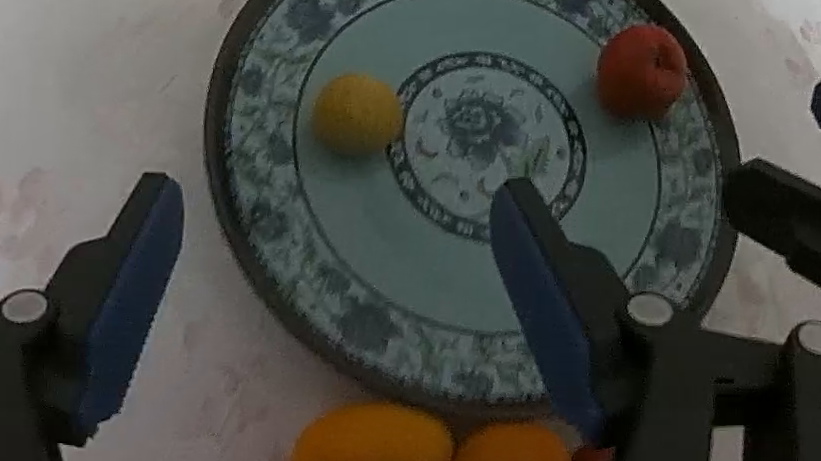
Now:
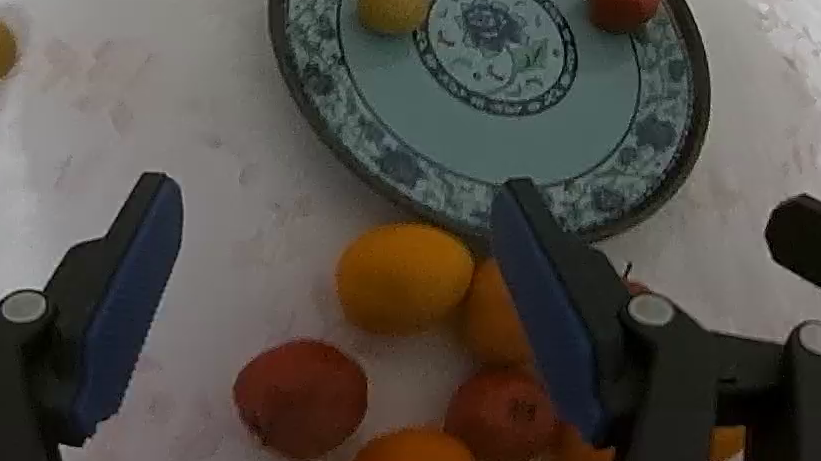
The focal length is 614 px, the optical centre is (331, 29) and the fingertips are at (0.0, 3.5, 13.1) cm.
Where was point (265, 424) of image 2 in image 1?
out of view
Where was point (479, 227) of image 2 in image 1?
[461, 398]
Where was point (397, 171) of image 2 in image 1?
[364, 333]
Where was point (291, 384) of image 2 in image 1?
out of view
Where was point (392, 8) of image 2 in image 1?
[356, 123]
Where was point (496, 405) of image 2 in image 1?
out of view
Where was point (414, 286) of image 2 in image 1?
out of view
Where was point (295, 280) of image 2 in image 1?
[249, 454]
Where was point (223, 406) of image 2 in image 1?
out of view
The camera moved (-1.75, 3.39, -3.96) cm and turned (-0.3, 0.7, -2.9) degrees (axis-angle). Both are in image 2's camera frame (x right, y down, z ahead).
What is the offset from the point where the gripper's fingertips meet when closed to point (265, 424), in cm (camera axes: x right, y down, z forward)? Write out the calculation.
Same point in image 1: out of view, so can't triangulate
Depth ≈ 12.4 cm
Right of the camera ≈ -1.6 cm
Down from the camera ≈ 9.4 cm
Offset = (right, down, depth) − fingertips = (-1.6, 9.4, 12.4) − (0.0, 3.5, 13.1) = (-1.6, 5.9, -0.7) cm
Between the fingers? no
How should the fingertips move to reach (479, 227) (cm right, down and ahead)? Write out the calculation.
Same point in image 1: (461, 398)
Lens distortion: too large to triangulate
Depth ≈ 17.1 cm
Right of the camera ≈ 4.4 cm
Down from the camera ≈ 5.9 cm
Offset = (right, down, depth) − fingertips = (4.4, 5.9, 17.1) − (0.0, 3.5, 13.1) = (4.4, 2.4, 4.0) cm
Between the fingers? no
